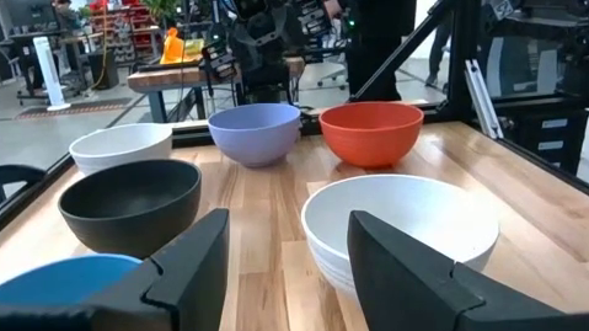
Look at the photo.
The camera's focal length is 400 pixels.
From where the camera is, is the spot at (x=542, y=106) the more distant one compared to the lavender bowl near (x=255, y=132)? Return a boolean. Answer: true
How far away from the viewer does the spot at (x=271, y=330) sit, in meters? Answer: The spot at (x=271, y=330) sits about 0.312m away.
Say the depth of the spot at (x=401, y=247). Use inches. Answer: Depth: 3.3in.
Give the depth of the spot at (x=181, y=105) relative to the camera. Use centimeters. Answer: I'd say 191.1cm.
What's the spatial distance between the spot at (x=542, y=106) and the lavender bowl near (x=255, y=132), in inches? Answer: Straight line: 22.0in.
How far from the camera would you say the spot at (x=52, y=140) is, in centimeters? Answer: I'd estimate 350.2cm.
